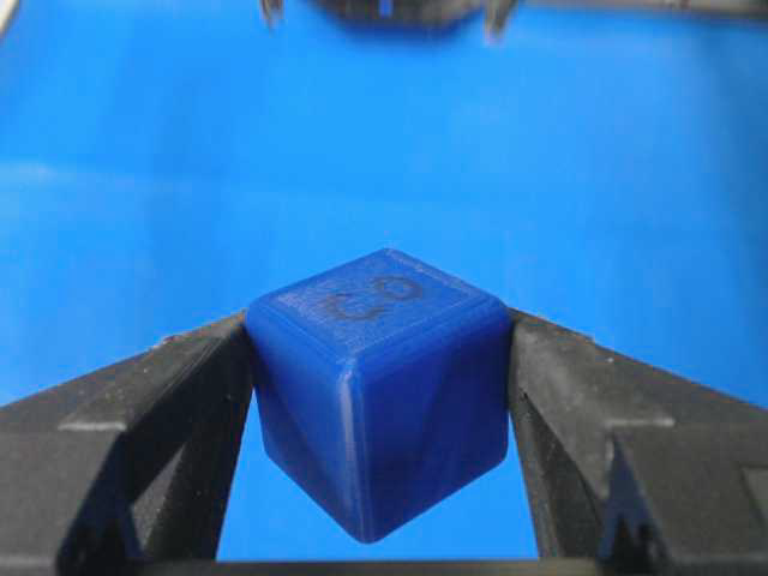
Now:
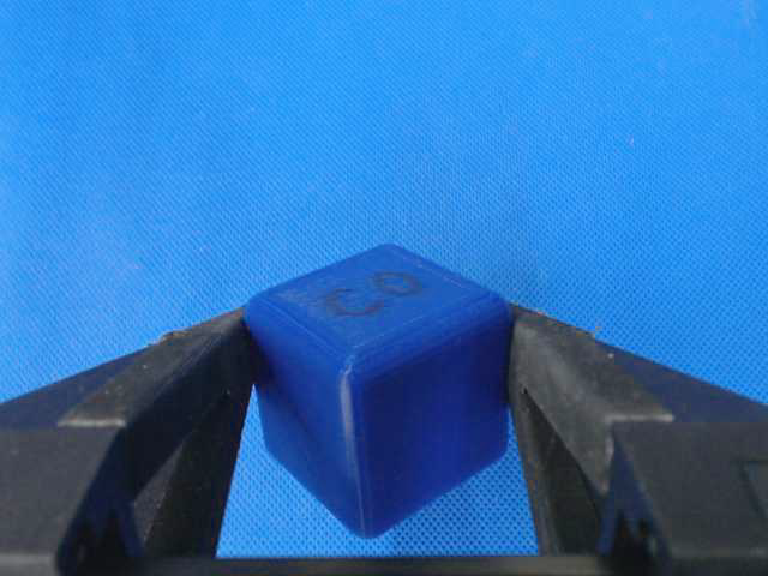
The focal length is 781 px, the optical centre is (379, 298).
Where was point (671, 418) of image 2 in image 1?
on the gripper
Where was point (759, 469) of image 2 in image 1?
on the gripper
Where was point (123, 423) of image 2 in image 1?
on the gripper
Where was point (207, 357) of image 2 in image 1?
on the gripper
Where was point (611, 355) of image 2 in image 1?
on the gripper
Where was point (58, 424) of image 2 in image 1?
on the gripper
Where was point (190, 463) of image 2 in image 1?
on the gripper
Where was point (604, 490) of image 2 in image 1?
on the gripper
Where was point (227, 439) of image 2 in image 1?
on the gripper
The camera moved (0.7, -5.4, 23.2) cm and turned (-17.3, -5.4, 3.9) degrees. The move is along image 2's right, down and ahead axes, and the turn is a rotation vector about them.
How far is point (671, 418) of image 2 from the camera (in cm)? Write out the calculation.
Same point in image 1: it moves with the camera, so can't triangulate
Estimated depth ≈ 9.2 cm
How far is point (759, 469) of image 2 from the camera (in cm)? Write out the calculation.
Same point in image 1: it moves with the camera, so can't triangulate
Estimated depth ≈ 8.0 cm
